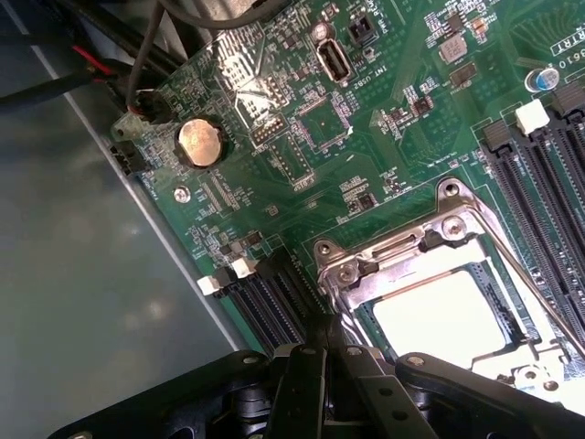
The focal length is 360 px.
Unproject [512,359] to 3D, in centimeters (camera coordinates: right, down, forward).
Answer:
(8.8, 5.5, 14.3)

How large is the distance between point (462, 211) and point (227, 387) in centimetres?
9.9

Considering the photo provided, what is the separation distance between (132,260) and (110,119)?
69 millimetres

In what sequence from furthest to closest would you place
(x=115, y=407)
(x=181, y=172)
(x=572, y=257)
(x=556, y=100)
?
(x=181, y=172), (x=572, y=257), (x=556, y=100), (x=115, y=407)

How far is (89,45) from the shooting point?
171mm

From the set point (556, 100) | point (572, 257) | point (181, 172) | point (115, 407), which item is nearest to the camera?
point (115, 407)

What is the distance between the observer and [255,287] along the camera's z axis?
16.6 cm

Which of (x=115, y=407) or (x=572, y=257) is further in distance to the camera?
(x=572, y=257)

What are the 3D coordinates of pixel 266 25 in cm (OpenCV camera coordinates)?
(-1.0, -7.4, 13.3)

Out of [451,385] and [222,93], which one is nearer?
[451,385]

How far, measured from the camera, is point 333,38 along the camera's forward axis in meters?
0.119

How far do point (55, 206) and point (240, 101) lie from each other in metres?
0.081

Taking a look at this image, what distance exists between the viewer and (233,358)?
0.105 meters

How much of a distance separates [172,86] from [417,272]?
12.6cm

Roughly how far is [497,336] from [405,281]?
0.042m

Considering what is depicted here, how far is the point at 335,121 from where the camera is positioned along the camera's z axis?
0.138 meters

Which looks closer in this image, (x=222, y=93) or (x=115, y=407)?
(x=115, y=407)

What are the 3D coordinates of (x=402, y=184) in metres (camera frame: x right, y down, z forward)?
(0.043, -0.015, 0.139)

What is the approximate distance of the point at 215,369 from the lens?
0.323 feet

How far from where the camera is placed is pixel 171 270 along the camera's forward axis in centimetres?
16.6

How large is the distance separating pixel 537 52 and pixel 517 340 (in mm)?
105

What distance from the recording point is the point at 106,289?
0.135 m

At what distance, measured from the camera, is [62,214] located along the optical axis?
0.133 metres
